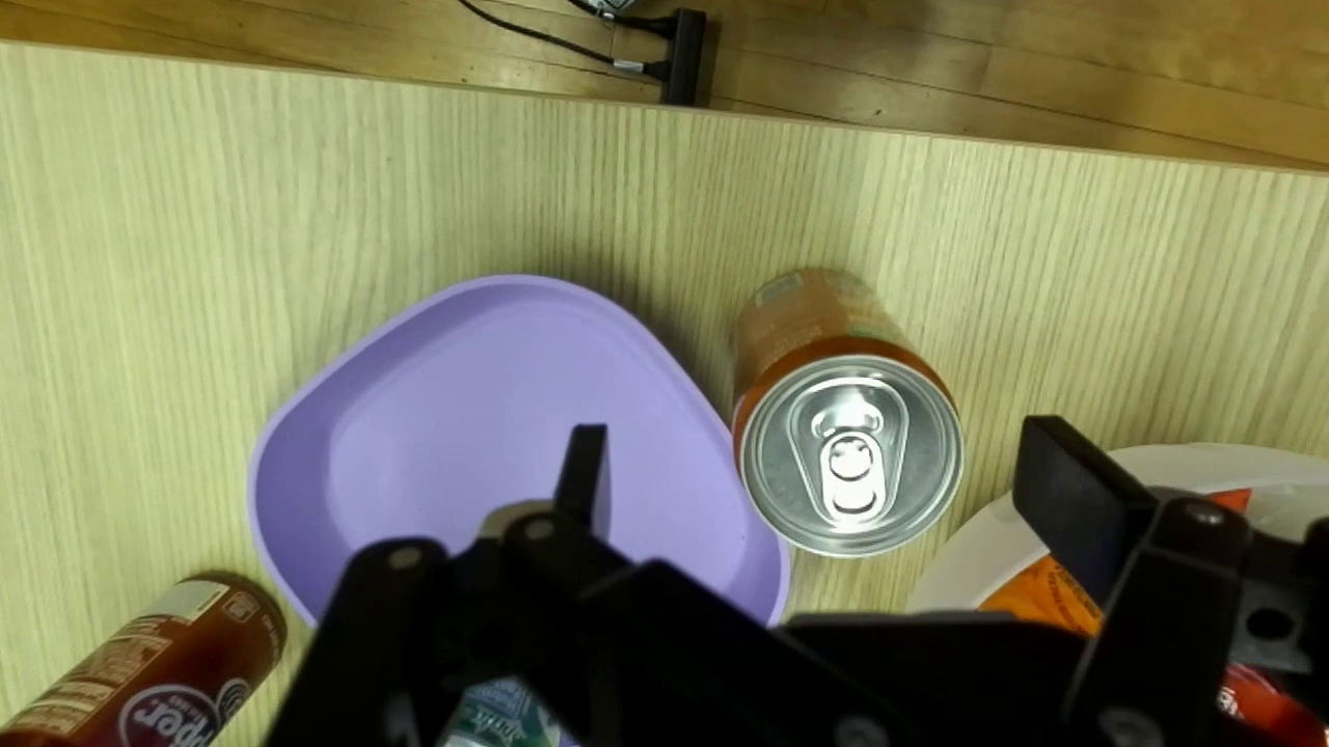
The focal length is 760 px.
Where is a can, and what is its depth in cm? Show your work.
Position in the image: (846, 421)
Edge pixels: (736, 462), (928, 366)
Span in pixels = sqrt((928 - 736)^2 + (462 - 366)^2) = 215 px
True span: about 5.2 cm
Depth = focal length * true span / span in pixels = 760 * 5.2 / 215 = 18.4 cm
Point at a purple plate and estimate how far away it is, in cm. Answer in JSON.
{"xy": [417, 439], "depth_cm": 30.7}
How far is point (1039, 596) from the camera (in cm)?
25.2
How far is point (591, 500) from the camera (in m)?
0.125
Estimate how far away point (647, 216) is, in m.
0.274
